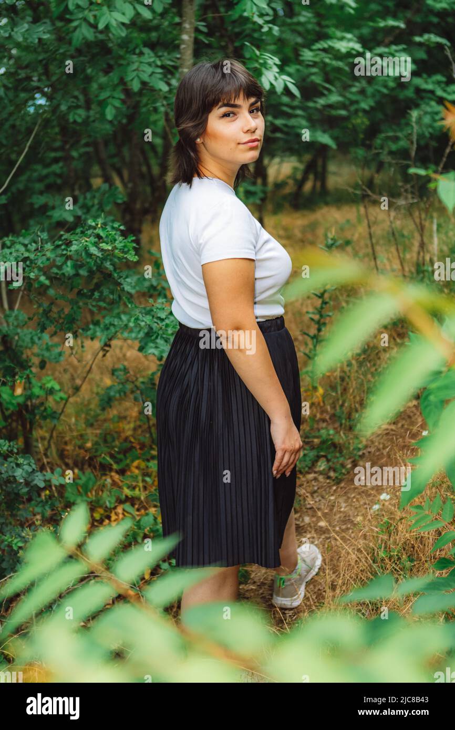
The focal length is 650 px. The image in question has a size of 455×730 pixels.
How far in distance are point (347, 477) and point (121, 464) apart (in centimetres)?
124

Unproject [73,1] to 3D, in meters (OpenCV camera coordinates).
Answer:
(-0.62, -1.47, 2.63)

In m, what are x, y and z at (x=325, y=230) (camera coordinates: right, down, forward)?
(0.94, -1.29, 6.26)

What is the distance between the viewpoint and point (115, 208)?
7.77 m

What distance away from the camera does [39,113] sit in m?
3.68

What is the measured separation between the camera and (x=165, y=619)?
681 mm

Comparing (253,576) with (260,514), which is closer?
(260,514)

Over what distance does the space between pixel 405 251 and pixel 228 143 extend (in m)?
3.24

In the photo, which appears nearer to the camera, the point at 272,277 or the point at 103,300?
the point at 272,277

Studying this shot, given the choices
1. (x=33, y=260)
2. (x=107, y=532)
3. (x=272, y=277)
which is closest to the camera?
(x=107, y=532)

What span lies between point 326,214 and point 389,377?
7.64m

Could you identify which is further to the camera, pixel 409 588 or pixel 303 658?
pixel 409 588

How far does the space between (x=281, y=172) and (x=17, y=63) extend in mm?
8968

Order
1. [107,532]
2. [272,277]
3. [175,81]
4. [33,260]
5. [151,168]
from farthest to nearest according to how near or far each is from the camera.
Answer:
[151,168], [175,81], [33,260], [272,277], [107,532]

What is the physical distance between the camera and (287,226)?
759cm

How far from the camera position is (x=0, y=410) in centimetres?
325

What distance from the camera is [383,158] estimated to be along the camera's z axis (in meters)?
4.46

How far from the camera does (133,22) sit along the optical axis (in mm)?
3711

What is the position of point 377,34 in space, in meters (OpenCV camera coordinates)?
(1.66, -3.67, 7.25)

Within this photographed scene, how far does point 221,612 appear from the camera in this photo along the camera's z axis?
604 millimetres

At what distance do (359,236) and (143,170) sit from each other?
4.46 metres

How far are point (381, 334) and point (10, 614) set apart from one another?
242cm

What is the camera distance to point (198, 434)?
192 cm
